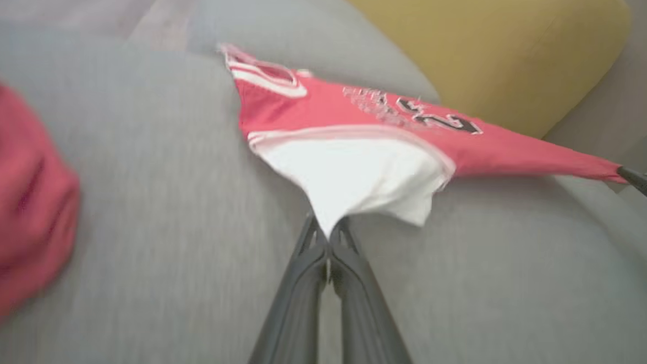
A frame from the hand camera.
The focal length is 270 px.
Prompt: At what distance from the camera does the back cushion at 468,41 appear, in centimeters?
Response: 65.1 cm

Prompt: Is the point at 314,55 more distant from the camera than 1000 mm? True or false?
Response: False

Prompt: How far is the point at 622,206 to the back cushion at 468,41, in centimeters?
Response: 47.1 cm

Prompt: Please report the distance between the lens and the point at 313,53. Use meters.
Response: 0.514 m

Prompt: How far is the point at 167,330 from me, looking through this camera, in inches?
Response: 4.2 in

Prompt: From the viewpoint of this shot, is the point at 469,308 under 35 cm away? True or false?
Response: True

